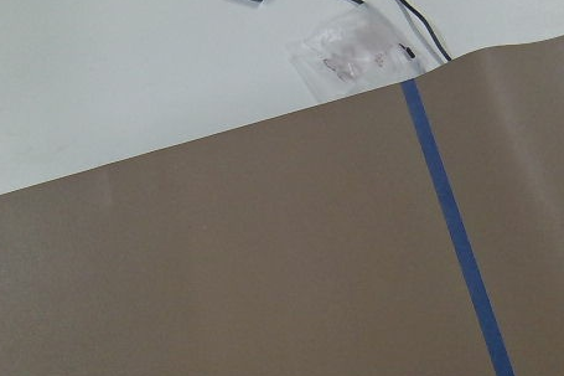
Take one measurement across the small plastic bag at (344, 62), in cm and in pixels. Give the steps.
Real size ≈ 10.1 cm
Opposite edges: (306, 83), (399, 34)
Apparent size = √((399 - 306)² + (83 - 34)²) = 105 px
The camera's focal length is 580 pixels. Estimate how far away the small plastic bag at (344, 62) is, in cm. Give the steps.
Depth = focal length · real size / apparent size = 580 · 10.1 / 105 = 55.8 cm
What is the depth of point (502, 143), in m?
0.39
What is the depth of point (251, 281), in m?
0.39
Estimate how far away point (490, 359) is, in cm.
35.0
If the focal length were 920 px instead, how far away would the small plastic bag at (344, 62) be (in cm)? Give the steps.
Depth = focal length · real size / apparent size = 920 · 10.1 / 105 = 88.5 cm
